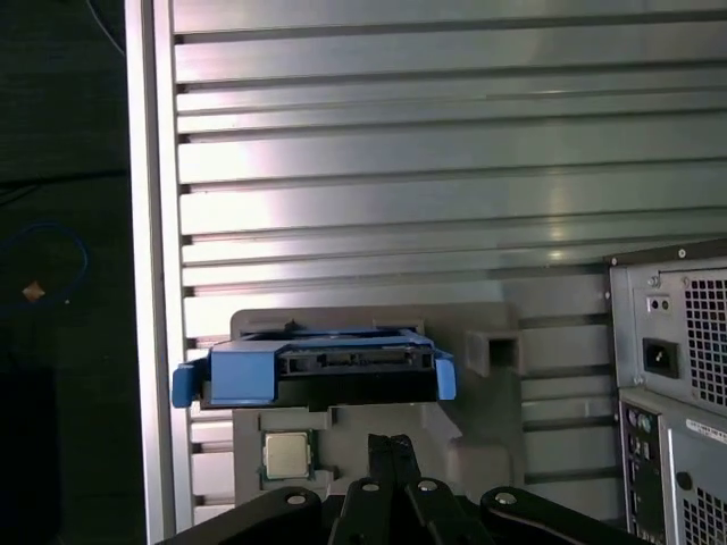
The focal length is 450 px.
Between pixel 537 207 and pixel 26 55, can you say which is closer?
pixel 537 207

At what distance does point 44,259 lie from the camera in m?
1.144

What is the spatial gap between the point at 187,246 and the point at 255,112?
4.57 inches

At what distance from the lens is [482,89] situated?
1.151 feet

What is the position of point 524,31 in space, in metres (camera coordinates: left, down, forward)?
(-0.127, -0.195, 0.352)

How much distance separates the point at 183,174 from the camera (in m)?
0.346

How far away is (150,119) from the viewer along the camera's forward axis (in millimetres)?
348

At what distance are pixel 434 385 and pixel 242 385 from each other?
8.0 cm

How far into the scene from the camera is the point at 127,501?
112.4 centimetres

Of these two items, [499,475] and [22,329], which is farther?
[22,329]

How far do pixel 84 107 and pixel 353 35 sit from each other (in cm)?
111.5

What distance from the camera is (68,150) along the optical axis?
1156mm

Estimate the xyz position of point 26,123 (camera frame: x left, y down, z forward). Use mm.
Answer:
(879, -402, 1158)

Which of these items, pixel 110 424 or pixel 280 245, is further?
pixel 110 424

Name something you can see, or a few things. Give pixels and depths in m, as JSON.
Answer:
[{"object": "stand", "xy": [483, 449], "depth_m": 0.201}, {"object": "disk", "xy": [319, 363], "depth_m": 0.190}]

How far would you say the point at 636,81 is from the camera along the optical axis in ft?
1.158

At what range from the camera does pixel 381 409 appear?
1.099 ft

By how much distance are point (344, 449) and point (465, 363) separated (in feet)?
0.361
